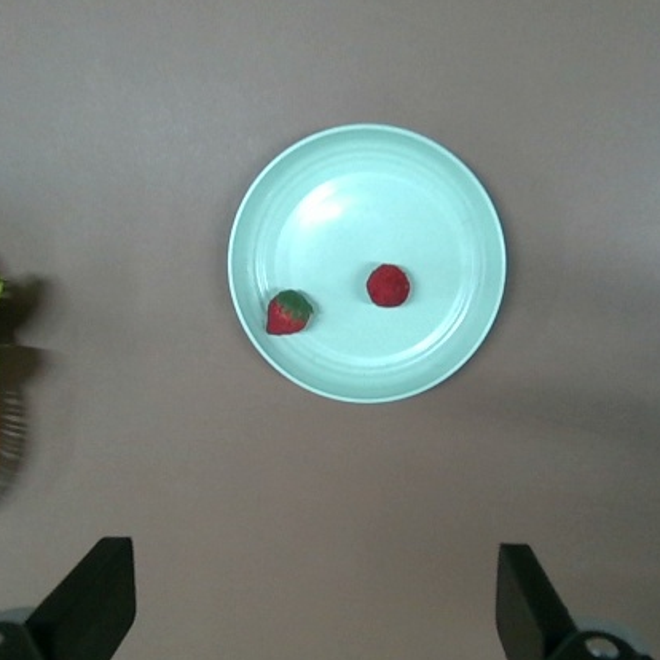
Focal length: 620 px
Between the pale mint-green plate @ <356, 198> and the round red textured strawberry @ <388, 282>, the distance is 6.6cm.
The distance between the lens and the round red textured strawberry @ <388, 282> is 44.3cm.
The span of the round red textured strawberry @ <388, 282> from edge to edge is 3.0cm.
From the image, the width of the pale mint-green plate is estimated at 19.9cm.
